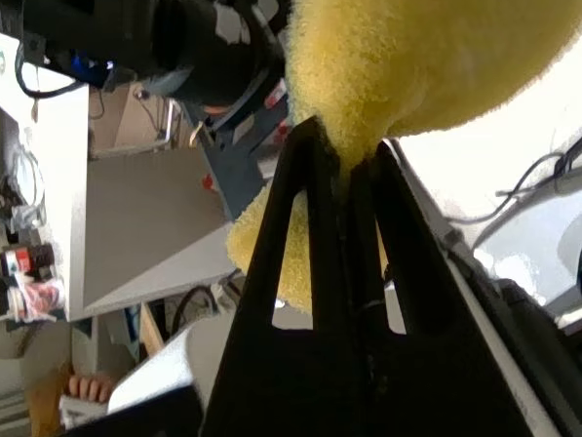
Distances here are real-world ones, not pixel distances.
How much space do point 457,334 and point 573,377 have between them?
1.438ft

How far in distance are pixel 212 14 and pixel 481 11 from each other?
38.3 centimetres

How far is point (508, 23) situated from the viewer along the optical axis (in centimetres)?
11.9

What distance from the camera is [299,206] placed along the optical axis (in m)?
0.113

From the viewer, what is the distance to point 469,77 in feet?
0.394

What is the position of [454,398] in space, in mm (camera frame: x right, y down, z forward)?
(20, 22, 81)

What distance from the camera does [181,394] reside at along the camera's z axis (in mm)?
213

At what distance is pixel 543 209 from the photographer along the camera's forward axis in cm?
104.6

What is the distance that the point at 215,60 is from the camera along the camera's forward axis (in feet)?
1.549

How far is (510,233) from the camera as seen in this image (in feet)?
3.653

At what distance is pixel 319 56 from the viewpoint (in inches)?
4.45

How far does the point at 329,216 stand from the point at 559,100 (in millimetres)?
1294

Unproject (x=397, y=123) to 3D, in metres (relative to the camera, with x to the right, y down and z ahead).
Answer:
(0.020, -0.018, 0.119)

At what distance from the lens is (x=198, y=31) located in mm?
456

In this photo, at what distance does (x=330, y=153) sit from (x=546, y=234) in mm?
1024

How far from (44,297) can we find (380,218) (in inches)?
61.73

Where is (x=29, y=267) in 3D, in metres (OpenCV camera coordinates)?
(-0.668, 0.123, 1.590)
